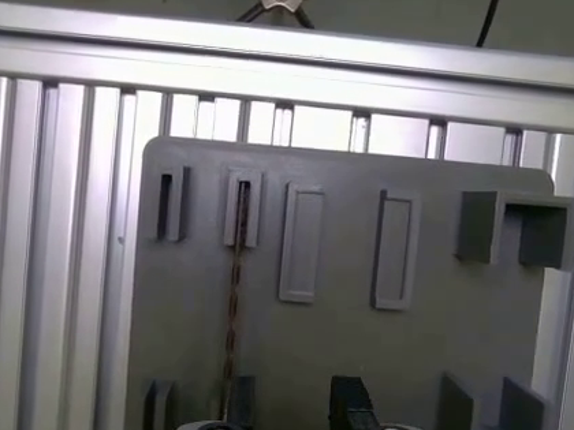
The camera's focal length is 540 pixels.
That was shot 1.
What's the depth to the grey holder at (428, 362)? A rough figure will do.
about 28 cm
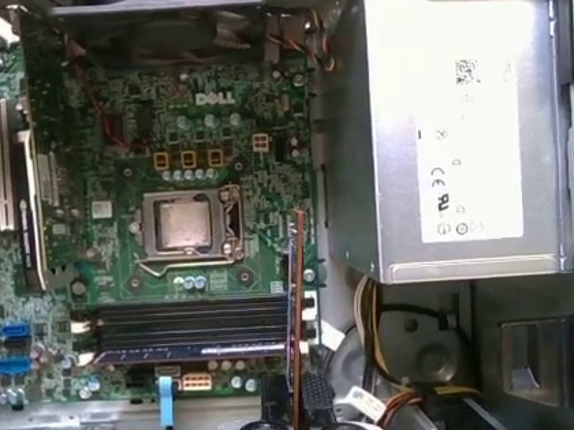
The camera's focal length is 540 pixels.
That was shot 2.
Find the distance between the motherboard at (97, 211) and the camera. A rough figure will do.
about 36 cm
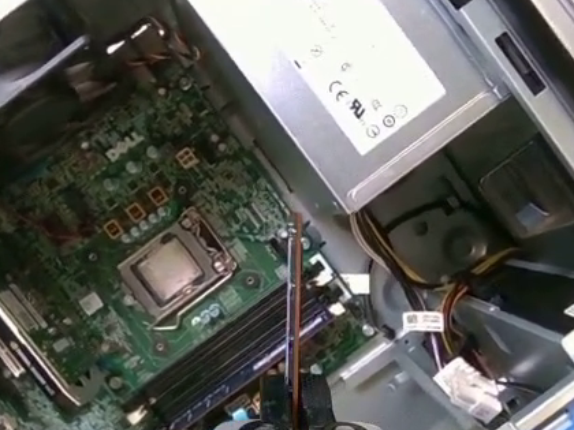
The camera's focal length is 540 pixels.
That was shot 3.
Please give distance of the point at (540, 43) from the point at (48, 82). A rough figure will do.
about 20 cm
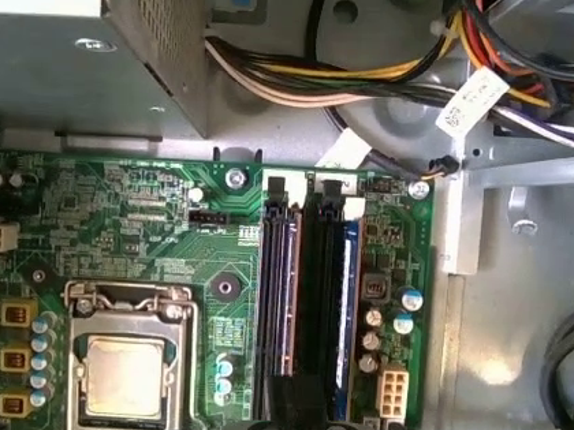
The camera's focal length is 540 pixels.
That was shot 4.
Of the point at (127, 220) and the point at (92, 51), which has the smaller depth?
the point at (92, 51)
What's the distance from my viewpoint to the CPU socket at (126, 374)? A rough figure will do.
about 21 cm
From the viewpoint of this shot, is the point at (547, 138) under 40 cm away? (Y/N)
Y
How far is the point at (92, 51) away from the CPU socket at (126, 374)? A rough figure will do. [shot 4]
about 15 cm
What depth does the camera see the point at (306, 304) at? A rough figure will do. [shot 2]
about 35 cm
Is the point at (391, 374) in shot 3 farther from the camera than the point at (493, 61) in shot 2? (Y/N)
Y
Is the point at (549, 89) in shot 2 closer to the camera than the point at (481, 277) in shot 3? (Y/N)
Y
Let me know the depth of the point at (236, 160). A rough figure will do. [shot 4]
about 22 cm
